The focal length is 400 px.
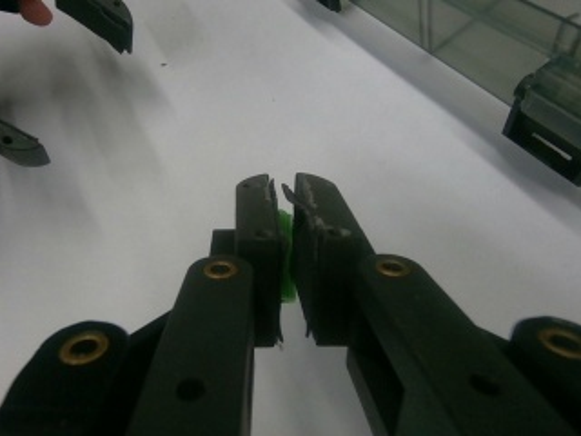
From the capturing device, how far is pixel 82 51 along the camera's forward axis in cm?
24.2

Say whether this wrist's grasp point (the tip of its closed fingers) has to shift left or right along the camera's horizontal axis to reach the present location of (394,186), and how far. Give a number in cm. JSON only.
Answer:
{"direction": "right", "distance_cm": 3.8}

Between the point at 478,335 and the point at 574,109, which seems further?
the point at 574,109

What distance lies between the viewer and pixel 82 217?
184 millimetres

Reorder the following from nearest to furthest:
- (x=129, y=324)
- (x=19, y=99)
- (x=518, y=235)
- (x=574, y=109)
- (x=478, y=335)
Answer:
1. (x=478, y=335)
2. (x=574, y=109)
3. (x=518, y=235)
4. (x=129, y=324)
5. (x=19, y=99)

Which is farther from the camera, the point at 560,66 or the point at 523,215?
the point at 523,215

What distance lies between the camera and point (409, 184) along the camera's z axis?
0.456ft

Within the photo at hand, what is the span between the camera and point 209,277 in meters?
0.071

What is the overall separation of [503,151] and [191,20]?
0.173 m

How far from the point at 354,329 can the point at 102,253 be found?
13.4 centimetres

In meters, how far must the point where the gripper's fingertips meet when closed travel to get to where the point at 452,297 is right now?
0.053

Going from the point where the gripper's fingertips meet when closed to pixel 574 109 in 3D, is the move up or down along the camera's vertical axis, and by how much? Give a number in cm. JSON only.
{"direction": "up", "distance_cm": 3.2}

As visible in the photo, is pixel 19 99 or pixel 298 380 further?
pixel 19 99

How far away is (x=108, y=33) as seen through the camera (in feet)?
0.587

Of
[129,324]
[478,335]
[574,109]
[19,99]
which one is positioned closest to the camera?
[478,335]

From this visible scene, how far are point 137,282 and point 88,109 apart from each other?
119mm

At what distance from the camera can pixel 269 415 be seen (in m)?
0.123

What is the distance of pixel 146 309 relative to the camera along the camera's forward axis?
0.498 feet

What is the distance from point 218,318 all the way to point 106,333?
0.018 m

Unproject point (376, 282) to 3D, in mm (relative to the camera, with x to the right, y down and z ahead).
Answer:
(15, 11, 71)

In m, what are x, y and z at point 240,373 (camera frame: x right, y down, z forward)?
(-0.007, 0.020, 0.051)

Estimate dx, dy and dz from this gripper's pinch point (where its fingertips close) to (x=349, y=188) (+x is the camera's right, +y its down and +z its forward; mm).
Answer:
(23, -17, 33)

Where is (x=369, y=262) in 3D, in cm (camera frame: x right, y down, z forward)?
(1.5, 0.9, 7.7)

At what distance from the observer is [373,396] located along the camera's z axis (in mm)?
71

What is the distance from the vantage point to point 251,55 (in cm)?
19.0

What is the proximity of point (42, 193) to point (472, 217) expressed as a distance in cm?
20.5

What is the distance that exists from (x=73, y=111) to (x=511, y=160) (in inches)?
8.68
